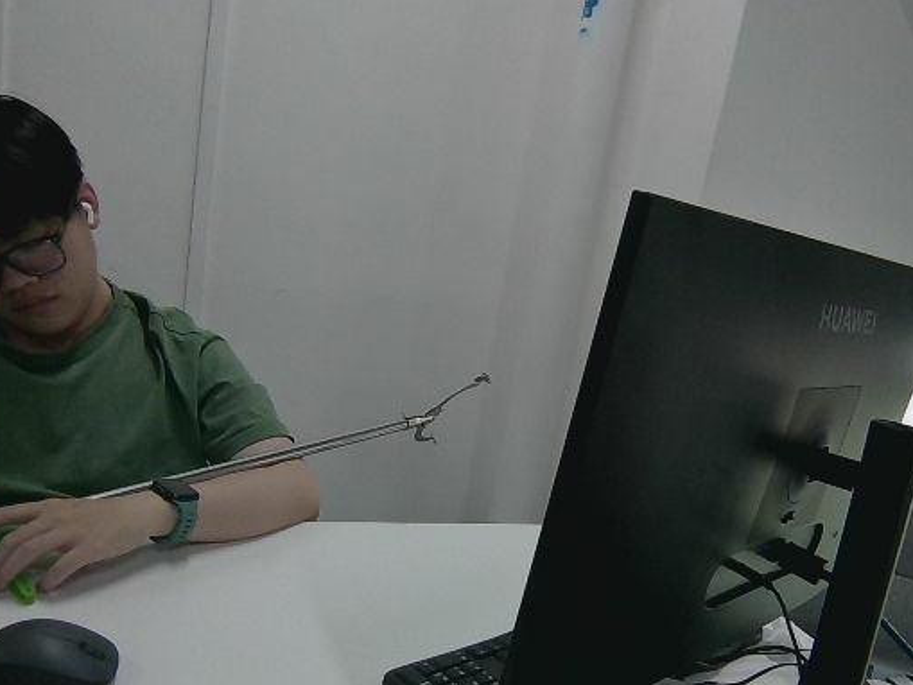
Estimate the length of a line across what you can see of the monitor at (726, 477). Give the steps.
Real size ≈ 31.4 cm
Opposite edges: (672, 674), (793, 233)
Size in pixels = √((793 - 672)² + (674 - 233)²) = 457 px
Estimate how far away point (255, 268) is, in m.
2.077
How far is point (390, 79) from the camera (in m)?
2.091
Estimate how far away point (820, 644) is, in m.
0.614
